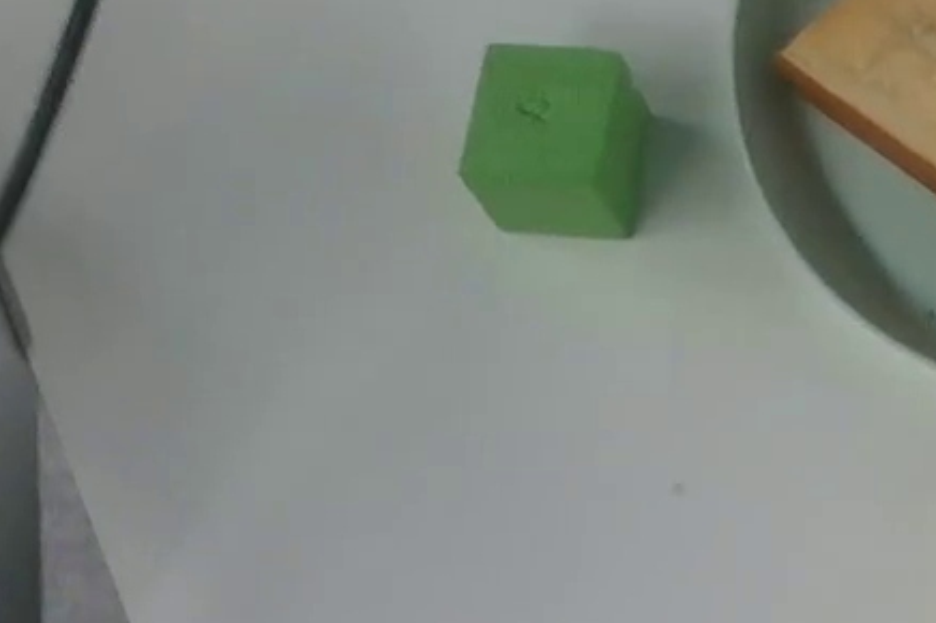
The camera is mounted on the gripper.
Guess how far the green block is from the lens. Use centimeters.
around 44.9 cm

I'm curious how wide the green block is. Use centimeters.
around 4.5 cm

